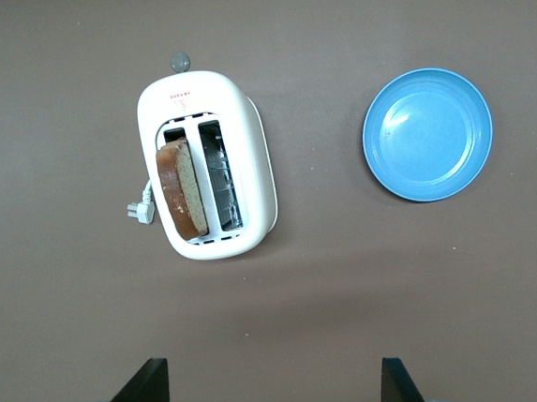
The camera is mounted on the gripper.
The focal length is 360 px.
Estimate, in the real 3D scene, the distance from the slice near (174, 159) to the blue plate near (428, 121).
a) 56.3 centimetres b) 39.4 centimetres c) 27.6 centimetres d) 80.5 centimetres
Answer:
b)
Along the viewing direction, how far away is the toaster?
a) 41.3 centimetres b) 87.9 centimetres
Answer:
a)
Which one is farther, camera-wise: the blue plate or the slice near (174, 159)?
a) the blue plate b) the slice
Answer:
a)
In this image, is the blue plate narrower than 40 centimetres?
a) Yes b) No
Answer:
a)
